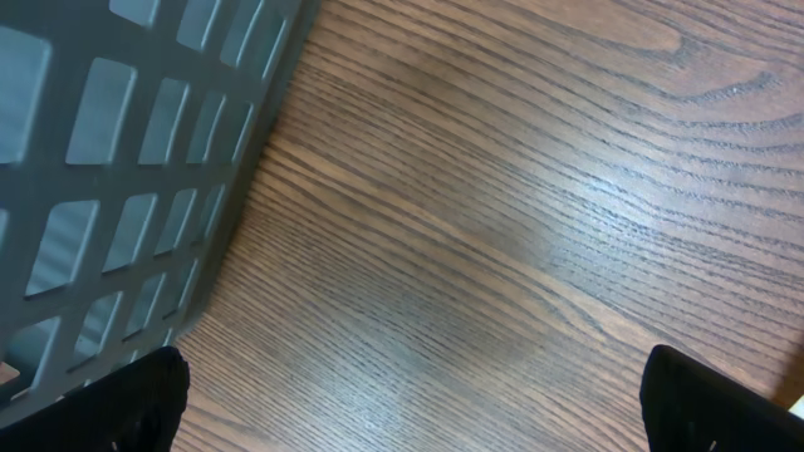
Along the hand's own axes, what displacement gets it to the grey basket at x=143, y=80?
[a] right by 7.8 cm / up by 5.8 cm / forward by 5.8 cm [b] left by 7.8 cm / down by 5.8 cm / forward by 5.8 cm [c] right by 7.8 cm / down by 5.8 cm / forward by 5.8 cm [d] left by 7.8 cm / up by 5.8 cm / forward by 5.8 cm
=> [d]
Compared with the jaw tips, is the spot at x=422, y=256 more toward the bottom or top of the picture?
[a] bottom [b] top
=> [b]
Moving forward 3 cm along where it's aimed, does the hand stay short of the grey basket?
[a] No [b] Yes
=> [b]
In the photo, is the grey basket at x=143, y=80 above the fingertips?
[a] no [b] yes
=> [b]
